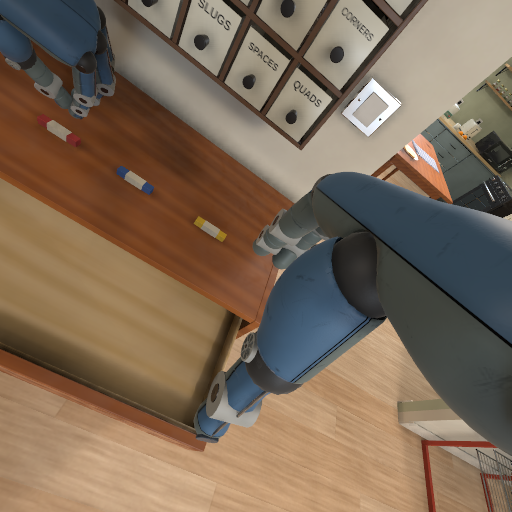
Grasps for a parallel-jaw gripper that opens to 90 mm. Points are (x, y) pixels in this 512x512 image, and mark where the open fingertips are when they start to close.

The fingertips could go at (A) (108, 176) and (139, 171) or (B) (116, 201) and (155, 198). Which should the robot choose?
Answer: A

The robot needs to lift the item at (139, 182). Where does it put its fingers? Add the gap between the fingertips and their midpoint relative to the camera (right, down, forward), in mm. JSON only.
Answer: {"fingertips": [[116, 184], [153, 181]], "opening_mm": 73, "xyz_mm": [-233, -143, 529]}

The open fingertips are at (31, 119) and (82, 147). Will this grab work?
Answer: Yes

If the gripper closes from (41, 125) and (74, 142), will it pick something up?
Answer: No

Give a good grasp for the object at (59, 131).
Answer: [[34, 116], [82, 148]]

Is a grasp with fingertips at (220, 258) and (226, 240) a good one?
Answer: No

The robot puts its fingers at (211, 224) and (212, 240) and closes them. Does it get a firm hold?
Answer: Yes

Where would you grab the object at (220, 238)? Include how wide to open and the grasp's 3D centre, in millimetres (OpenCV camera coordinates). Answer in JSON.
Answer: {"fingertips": [[196, 235], [220, 225]], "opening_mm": 68, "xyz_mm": [-98, -54, 567]}

